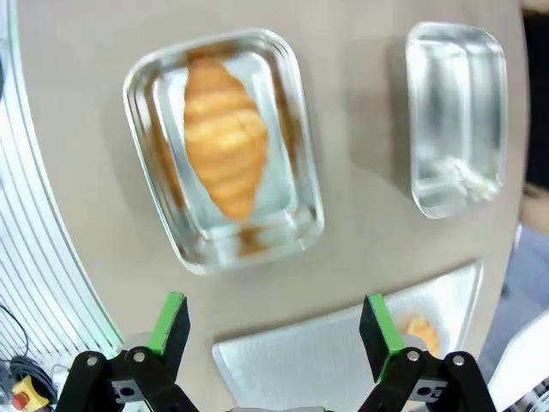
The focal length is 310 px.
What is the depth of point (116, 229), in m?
0.292
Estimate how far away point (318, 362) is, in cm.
41.1
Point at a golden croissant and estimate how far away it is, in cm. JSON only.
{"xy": [226, 129], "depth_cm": 22.7}
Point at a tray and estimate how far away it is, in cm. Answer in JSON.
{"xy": [210, 244], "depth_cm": 28.6}
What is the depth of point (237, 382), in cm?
40.2
